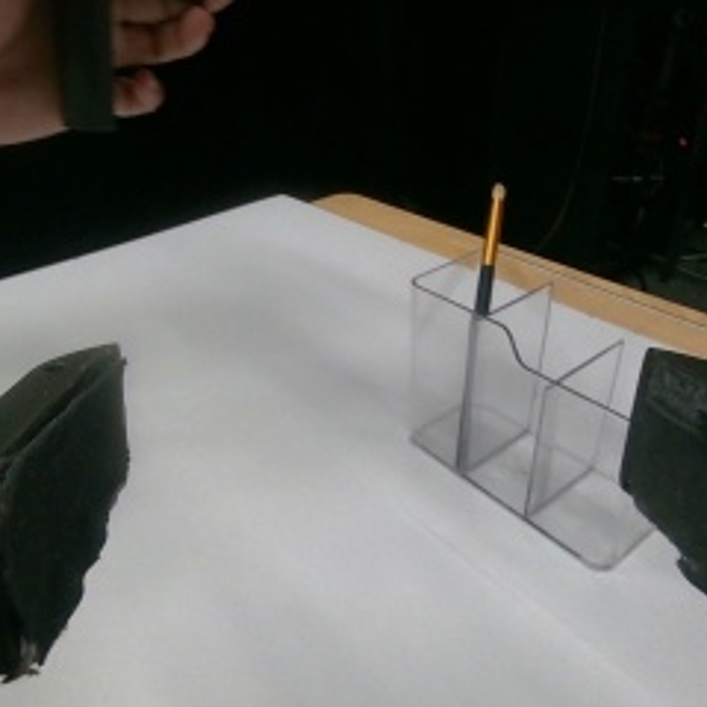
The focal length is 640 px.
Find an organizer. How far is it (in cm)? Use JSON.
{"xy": [525, 369], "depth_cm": 27.5}
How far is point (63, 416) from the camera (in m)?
0.079
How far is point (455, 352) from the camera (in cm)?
30.8
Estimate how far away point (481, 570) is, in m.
0.292
